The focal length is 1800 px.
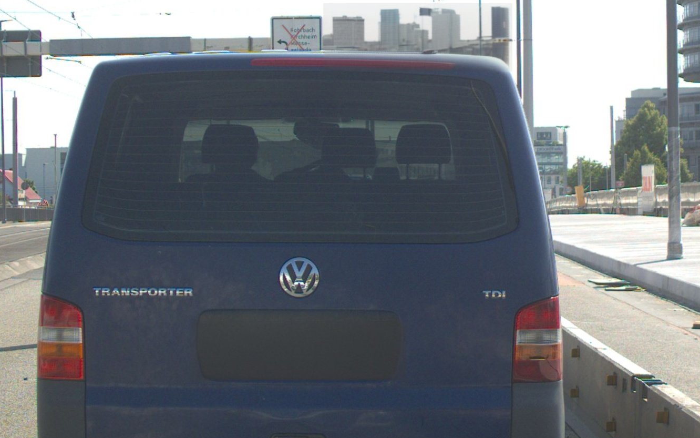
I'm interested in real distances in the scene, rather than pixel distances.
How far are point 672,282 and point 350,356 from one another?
64.6 ft

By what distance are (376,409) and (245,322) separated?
1.65ft

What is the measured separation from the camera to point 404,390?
5792 mm

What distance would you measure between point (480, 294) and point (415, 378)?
0.34m

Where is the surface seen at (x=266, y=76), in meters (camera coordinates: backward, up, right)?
(-5.93, 0.47, -0.28)

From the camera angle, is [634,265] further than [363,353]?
Yes

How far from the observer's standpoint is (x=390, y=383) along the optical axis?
581 cm

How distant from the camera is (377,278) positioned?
5.79m

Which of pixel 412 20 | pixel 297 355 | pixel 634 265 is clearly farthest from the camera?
pixel 412 20

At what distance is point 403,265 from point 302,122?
22.6 inches

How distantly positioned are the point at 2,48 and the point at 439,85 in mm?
73515

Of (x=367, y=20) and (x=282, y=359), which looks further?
(x=367, y=20)

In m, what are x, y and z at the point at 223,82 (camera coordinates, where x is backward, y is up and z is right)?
(-5.91, 0.44, -0.42)

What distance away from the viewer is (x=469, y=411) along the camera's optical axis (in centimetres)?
580

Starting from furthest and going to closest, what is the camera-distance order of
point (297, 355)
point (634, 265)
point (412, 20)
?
point (412, 20)
point (634, 265)
point (297, 355)

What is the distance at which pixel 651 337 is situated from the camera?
1702cm

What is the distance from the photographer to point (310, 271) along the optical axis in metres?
5.78

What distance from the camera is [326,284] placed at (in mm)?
5793

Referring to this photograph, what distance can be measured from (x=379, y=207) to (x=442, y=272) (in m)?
0.29

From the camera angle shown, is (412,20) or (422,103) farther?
(412,20)

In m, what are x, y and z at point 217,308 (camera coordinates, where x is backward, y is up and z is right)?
(-5.79, -0.28, -0.43)

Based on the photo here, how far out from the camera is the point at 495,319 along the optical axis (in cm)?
582

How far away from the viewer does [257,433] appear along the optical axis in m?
5.76
